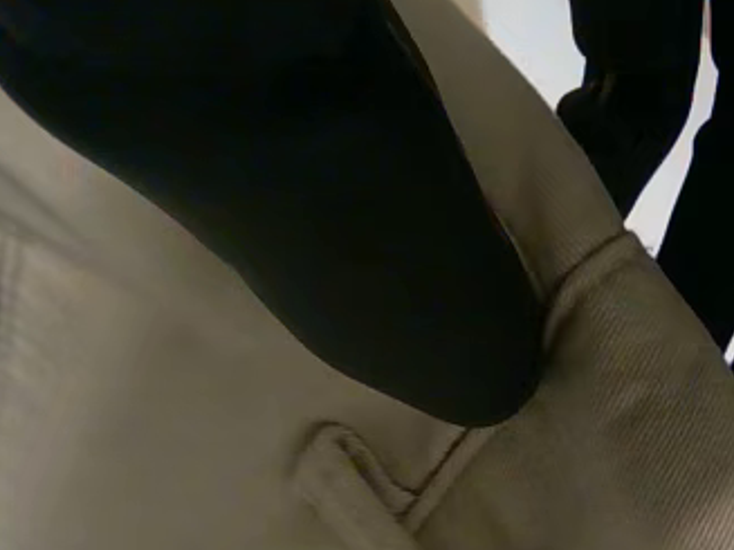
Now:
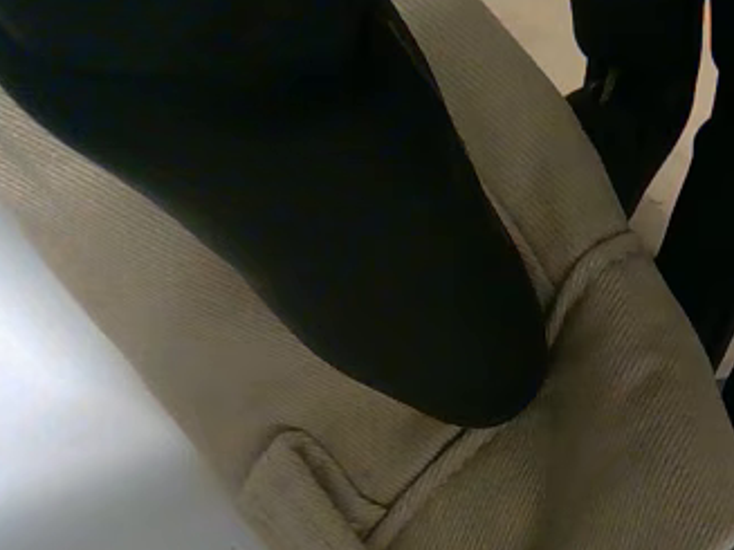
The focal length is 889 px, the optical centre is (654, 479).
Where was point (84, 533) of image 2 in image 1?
out of view
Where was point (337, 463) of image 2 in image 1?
moved
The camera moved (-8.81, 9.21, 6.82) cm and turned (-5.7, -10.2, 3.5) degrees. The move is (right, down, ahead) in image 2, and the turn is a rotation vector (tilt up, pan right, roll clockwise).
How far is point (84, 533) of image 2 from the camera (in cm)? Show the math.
Same point in image 1: out of view, so can't triangulate
Depth by eye ≈ 12.6 cm
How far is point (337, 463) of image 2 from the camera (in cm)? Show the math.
Same point in image 1: it moved, so can't triangulate
Depth by eye ≈ 12.1 cm
